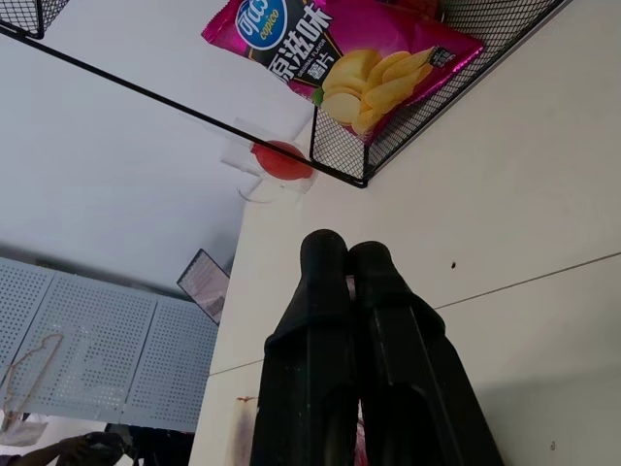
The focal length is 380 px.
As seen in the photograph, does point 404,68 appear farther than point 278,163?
No

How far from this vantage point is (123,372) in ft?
4.820

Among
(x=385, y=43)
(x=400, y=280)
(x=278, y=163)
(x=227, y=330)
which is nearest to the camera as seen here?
(x=400, y=280)

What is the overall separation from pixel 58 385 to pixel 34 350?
0.503ft

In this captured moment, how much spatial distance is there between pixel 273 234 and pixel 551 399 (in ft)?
1.660

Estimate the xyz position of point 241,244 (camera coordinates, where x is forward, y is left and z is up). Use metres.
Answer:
(0.832, 0.142, -0.028)

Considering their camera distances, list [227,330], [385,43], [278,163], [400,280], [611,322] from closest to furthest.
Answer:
1. [400,280]
2. [611,322]
3. [385,43]
4. [278,163]
5. [227,330]

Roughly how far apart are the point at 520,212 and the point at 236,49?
0.896 feet

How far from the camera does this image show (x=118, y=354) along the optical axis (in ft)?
4.855

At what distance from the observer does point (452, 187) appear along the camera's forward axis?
28.0cm

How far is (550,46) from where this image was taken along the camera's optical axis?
0.240m

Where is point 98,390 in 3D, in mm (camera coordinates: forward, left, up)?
(1409, 780, -599)

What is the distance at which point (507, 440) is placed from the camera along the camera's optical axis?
0.183m

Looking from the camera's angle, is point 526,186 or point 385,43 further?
point 385,43

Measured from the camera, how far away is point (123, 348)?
4.910 feet

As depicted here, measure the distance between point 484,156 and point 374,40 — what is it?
12.3 cm

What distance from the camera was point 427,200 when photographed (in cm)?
30.3

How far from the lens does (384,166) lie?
1.254 ft

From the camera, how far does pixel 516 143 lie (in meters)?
0.239

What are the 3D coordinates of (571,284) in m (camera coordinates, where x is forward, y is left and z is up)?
(0.180, -0.127, -0.026)

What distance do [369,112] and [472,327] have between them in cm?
20.8

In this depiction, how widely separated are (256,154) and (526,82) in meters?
0.366

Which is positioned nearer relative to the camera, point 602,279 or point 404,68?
point 602,279
